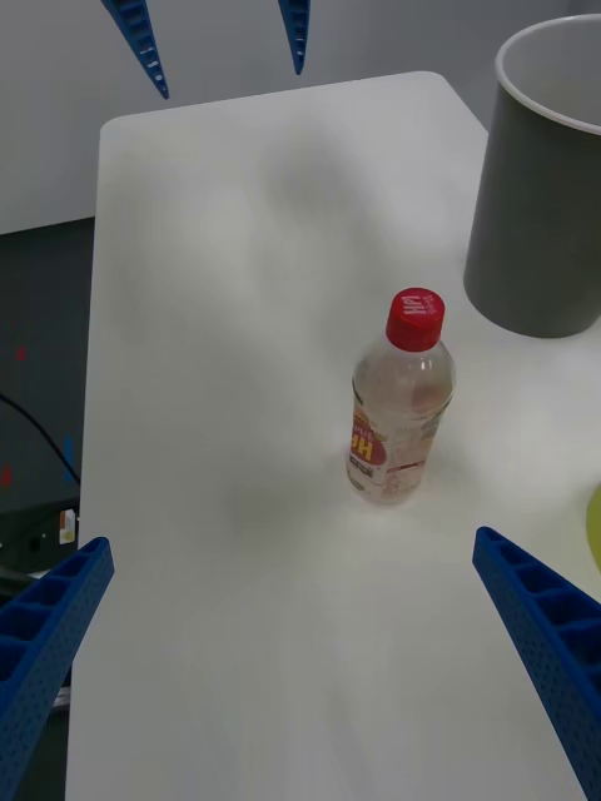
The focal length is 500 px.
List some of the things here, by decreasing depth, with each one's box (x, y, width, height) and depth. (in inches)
gray cup: [465, 14, 136, 324]; 17.9 in
clear plastic bottle: [347, 288, 108, 215]; 11.8 in

